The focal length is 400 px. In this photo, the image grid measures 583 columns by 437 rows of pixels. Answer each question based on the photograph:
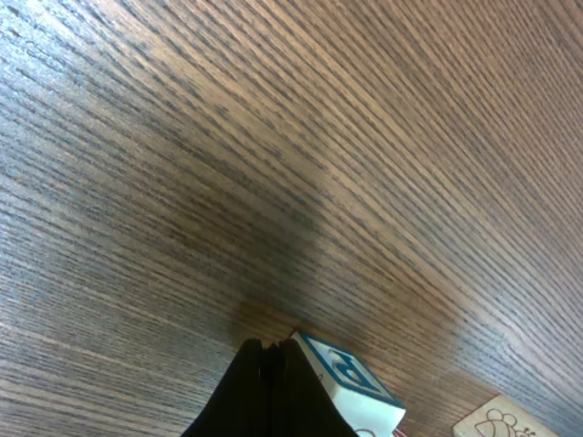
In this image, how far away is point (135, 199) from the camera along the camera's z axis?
0.100 m

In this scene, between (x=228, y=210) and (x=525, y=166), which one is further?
(x=525, y=166)

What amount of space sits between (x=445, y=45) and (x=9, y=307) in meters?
0.143

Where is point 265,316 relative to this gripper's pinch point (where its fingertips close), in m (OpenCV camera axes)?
(-0.003, -0.003, 0.029)

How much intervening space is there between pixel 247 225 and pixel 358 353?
0.219ft

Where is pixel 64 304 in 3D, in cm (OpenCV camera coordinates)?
(-5.9, 2.2, 10.0)

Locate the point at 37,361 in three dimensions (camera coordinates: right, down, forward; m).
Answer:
(-0.067, 0.038, 0.101)

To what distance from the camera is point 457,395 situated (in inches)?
6.75

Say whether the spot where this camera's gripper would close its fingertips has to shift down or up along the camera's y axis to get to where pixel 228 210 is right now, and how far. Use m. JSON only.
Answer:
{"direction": "up", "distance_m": 0.036}

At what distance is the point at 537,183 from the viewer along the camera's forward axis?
6.10 inches

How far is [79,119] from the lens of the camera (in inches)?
3.55

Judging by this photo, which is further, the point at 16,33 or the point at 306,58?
the point at 306,58

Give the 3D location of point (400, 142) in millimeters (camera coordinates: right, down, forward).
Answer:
(34, -24, 126)

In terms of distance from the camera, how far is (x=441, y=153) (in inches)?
5.24

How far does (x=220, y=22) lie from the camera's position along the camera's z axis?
97 mm

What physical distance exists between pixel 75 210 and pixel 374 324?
4.08 inches

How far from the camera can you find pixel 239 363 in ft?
0.255

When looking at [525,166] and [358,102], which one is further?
[525,166]

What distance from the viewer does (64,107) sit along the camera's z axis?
3.48 inches

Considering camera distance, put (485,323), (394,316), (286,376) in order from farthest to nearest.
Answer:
(485,323)
(394,316)
(286,376)

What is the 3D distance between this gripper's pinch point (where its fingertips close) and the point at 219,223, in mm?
39

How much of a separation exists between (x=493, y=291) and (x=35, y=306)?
161mm

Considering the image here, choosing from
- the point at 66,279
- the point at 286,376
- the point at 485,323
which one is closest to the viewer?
the point at 286,376

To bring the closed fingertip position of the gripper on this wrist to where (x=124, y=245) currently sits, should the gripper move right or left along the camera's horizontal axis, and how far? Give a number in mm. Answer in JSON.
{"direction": "left", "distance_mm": 39}

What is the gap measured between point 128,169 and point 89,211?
1.4 centimetres

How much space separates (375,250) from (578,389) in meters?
0.163

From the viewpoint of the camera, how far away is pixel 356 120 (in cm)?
11.8
